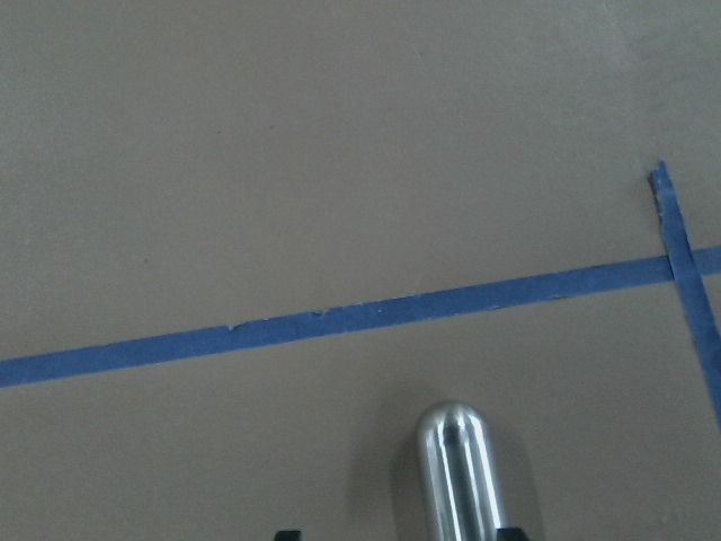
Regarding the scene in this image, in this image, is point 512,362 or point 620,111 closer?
point 512,362

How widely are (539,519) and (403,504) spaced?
45 millimetres

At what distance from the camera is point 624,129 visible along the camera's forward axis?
0.207 metres

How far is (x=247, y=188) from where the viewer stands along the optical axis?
205mm

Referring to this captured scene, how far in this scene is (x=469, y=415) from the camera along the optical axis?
7.10 inches

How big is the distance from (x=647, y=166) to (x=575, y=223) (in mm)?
38

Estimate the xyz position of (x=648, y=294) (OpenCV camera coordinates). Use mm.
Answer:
(105, 8, 191)

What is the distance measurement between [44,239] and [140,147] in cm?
5.1

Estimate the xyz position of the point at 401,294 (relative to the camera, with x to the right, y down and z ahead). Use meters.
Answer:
(0.015, 0.008, 0.193)

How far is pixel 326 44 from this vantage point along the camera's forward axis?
0.720 ft

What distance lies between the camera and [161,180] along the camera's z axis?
0.678ft

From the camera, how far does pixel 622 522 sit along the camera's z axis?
17.3 cm

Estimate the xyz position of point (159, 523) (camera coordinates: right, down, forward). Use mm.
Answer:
(-68, 85, 177)

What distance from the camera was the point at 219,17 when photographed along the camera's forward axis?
22.4 centimetres

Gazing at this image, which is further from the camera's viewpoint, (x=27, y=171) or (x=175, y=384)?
(x=27, y=171)

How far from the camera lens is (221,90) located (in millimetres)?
215

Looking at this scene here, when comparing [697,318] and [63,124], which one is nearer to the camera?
[697,318]

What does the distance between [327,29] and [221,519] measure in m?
0.194

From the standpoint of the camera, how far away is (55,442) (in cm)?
18.4

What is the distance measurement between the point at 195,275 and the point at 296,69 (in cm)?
9.5

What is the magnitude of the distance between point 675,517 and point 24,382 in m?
0.231
